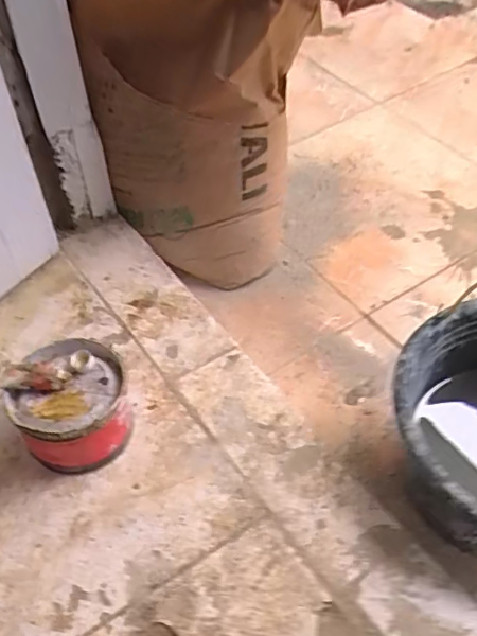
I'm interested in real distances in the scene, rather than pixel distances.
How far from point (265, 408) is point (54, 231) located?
0.388 metres

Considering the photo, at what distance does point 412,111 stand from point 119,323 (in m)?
0.769

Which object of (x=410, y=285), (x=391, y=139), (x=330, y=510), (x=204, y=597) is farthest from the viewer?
(x=391, y=139)

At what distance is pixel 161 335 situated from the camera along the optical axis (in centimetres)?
76.2

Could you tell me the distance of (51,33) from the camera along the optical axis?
69.7 cm

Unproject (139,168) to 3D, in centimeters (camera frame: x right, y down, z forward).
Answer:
(-14.2, -20.6, 84.6)

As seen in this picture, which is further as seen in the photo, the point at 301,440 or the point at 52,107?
the point at 52,107

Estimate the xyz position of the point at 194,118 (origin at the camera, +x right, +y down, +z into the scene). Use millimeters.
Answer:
(-60, -250, 785)

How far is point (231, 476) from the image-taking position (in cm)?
63.5

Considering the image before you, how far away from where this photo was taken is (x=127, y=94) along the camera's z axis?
0.774 meters

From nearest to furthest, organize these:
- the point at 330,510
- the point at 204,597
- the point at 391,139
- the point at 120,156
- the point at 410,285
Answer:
1. the point at 204,597
2. the point at 330,510
3. the point at 120,156
4. the point at 410,285
5. the point at 391,139

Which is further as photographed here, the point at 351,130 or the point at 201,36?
the point at 351,130

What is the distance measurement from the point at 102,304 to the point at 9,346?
0.134 m

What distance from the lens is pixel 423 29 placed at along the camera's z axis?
140.1 cm

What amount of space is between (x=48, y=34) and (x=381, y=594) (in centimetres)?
70.0

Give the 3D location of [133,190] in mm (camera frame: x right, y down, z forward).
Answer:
(-156, -182, 873)

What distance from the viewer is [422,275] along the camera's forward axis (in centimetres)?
96.8

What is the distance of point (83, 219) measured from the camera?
2.867 feet

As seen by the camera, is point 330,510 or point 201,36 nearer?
point 330,510

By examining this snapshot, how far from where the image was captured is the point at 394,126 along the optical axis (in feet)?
3.915

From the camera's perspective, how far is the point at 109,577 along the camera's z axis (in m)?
0.559

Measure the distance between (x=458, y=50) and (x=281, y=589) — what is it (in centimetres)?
118.9

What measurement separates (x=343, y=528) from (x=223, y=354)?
0.839ft
